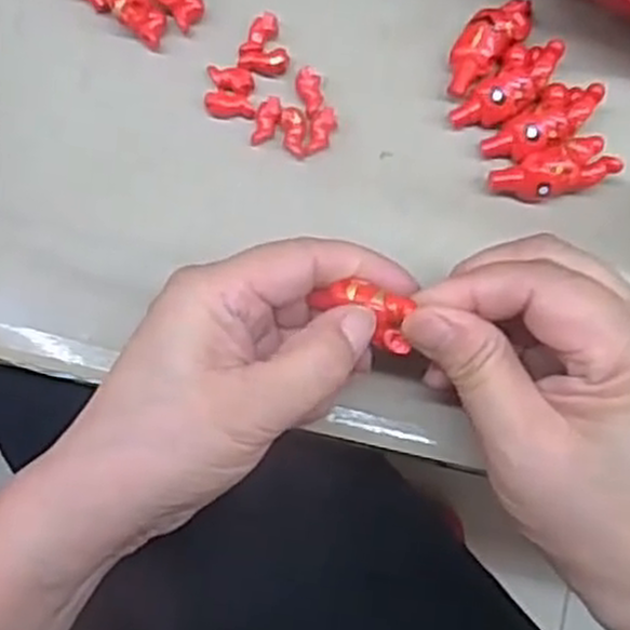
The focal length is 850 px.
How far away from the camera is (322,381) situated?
248mm

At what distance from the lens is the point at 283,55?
1.061ft

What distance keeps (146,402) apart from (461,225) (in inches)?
5.41

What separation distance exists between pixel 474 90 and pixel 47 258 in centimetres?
16.8

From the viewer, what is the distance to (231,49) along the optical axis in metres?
0.330

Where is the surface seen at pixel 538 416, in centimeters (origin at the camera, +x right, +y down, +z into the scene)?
(6.5, 3.0, 25.3)

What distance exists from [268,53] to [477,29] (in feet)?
0.246

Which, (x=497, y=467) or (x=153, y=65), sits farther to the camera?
(x=153, y=65)

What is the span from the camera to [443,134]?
32.4 cm

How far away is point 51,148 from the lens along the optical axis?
321 millimetres

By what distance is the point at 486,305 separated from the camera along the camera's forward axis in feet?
0.842

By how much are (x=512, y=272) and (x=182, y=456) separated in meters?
0.110

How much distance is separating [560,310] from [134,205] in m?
0.160

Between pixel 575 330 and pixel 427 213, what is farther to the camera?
pixel 427 213

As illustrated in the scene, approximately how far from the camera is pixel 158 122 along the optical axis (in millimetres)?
325

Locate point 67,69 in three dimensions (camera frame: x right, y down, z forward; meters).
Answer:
(-0.095, -0.093, 0.327)

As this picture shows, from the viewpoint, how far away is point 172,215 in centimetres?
32.1

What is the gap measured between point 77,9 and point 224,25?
5.7 cm

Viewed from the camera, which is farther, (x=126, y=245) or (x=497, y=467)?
(x=126, y=245)

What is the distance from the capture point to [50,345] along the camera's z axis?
1.028ft

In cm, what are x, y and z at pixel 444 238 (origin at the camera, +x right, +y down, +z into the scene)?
(4.6, -2.7, 31.5)
